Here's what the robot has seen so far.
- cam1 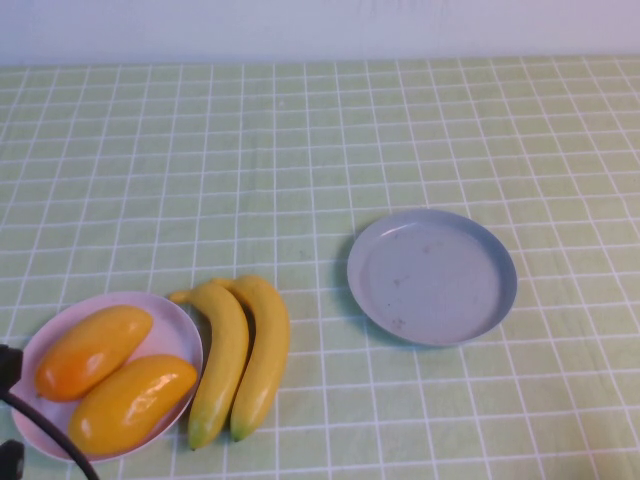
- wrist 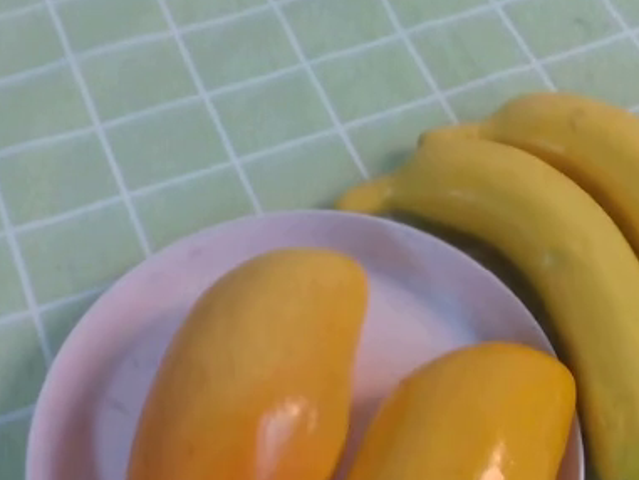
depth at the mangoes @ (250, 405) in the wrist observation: 30 cm
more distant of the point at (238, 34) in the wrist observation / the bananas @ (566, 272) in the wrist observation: the point at (238, 34) in the wrist observation
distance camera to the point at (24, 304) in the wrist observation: 39 cm
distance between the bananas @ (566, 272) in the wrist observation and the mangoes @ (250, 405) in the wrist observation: 12 cm
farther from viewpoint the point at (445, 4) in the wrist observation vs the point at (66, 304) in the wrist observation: the point at (445, 4) in the wrist observation
